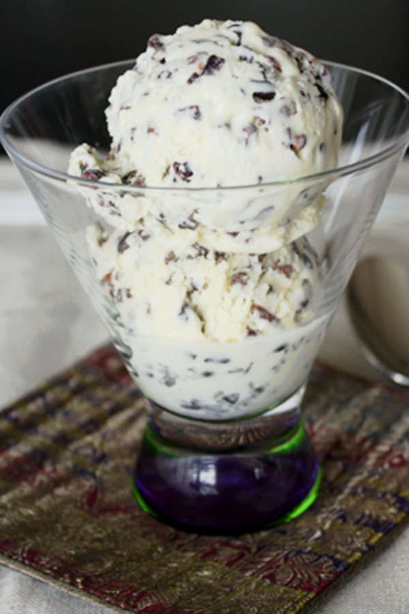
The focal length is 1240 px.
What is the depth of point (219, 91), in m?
0.279
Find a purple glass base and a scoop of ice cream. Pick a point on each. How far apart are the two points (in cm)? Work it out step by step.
Purple glass base: at (227, 483), depth ≈ 33.1 cm
Scoop of ice cream: at (218, 136), depth ≈ 27.8 cm
Offset across the image ≈ 8.5 cm
Depth offset = 33.1 − 27.8 = 5.3 cm
Straight-line distance = √(offset across the image² + depth offset²) = √(8.5² + 5.3²) = 10.0 cm
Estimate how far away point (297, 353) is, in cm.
31.5
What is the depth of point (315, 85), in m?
0.291
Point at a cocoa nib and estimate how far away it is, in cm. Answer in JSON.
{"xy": [208, 68], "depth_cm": 28.1}
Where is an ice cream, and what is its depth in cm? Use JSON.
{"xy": [224, 230], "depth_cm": 28.4}
